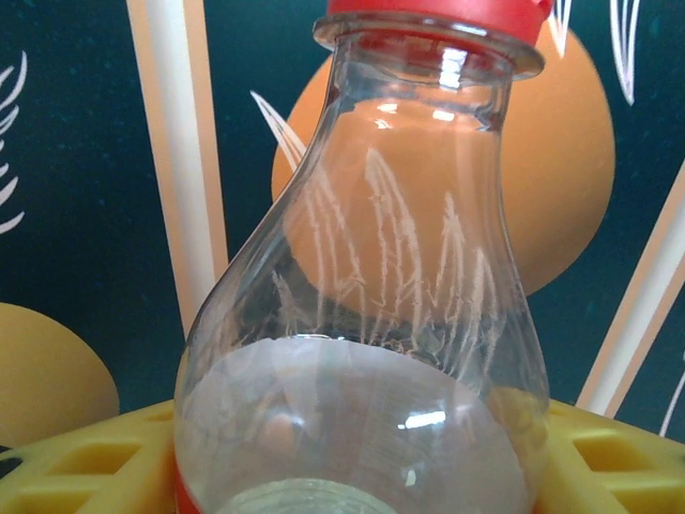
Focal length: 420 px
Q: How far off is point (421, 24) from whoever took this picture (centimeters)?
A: 6.6 cm.
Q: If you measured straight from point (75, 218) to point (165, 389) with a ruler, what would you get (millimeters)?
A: 166 mm.
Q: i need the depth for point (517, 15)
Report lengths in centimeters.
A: 6.5 cm.
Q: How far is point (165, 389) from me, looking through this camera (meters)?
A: 0.372 m.
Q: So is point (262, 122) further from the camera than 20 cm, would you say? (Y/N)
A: Y.
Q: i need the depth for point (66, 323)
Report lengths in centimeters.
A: 33.5 cm.
